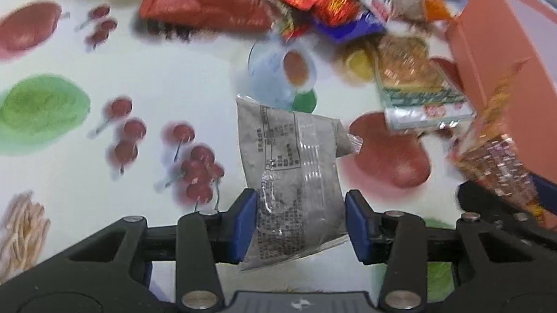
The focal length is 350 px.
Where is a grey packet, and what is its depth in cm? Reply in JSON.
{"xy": [291, 177], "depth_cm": 15.7}
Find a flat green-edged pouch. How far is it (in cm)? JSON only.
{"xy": [418, 77], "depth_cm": 38.1}
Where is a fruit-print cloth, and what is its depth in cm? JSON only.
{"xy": [72, 68], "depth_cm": 26.8}
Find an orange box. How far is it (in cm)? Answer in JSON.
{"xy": [547, 85], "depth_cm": 26.2}
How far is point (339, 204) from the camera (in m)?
0.156
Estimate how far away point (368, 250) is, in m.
0.102
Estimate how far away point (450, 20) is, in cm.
44.9
